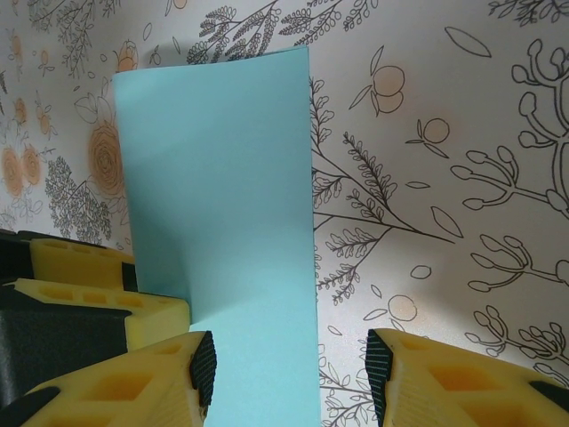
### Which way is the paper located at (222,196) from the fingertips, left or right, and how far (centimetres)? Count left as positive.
+2.7

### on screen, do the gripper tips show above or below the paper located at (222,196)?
below

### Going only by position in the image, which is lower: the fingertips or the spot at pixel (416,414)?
the spot at pixel (416,414)

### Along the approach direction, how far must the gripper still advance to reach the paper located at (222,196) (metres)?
0.061

